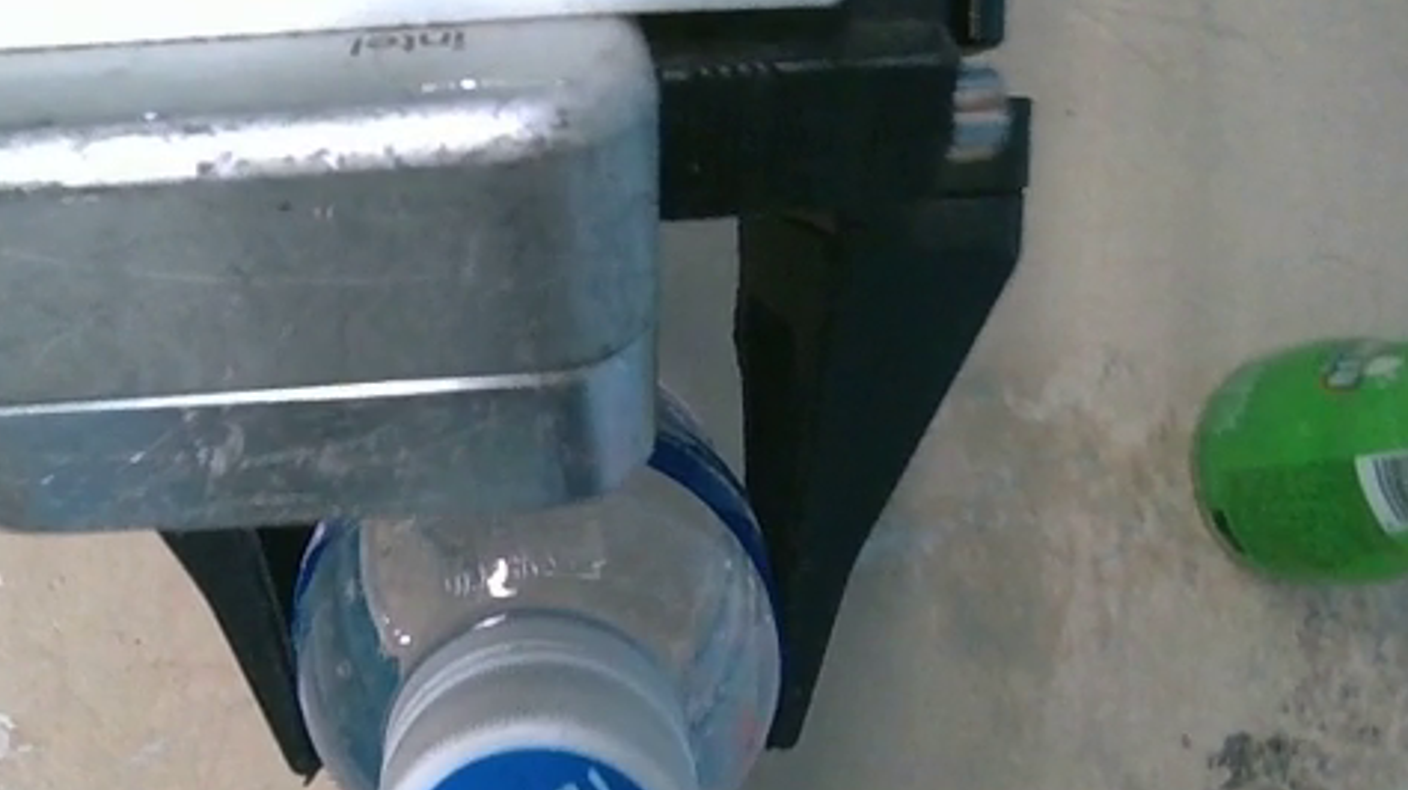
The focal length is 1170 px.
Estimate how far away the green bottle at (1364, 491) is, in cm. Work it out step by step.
Real size ≈ 6.3 cm
Opposite edges: (1354, 340), (1371, 580)
Size in pixels = √((1371 − 1354)² + (580 − 340)²) = 241 px
Distance = focal length × real size ÷ size in pixels = 1170 × 6.3 ÷ 241 = 30.6 cm
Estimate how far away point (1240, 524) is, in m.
0.32
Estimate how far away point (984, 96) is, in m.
0.11
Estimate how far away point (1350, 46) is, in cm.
36.2
